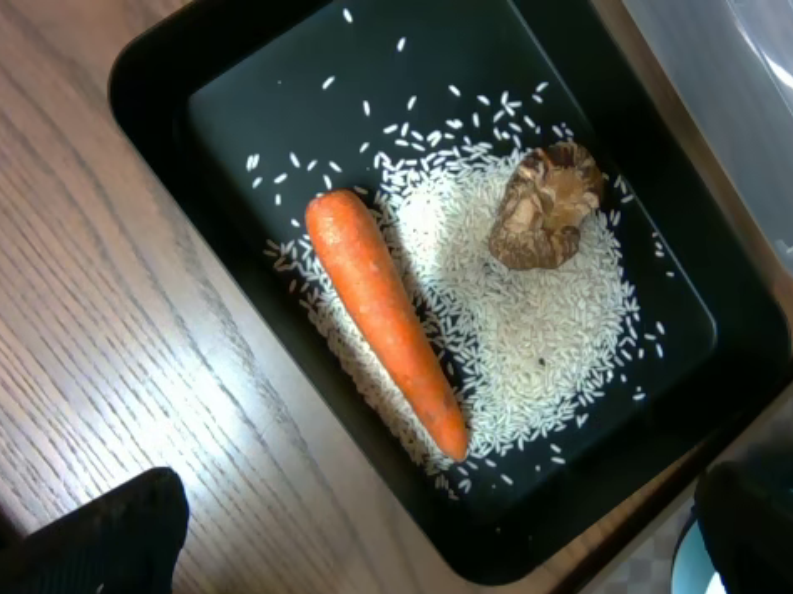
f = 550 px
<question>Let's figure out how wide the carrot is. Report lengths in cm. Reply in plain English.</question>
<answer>The true width of the carrot is 2.4 centimetres.</answer>
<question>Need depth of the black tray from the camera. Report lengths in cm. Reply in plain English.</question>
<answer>The estimated depth of the black tray from the camera is 24.4 centimetres.</answer>
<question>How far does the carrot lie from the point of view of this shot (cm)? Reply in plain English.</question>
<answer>From the lens, the carrot is about 22.5 centimetres away.</answer>
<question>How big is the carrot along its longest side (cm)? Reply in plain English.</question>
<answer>Based on the photo, the length of the carrot is estimated at 13.2 centimetres.</answer>
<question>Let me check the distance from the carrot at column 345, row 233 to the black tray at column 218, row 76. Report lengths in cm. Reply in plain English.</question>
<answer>The 3D distance between the carrot at column 345, row 233 and the black tray at column 218, row 76 comes to 9.8 centimetres.</answer>
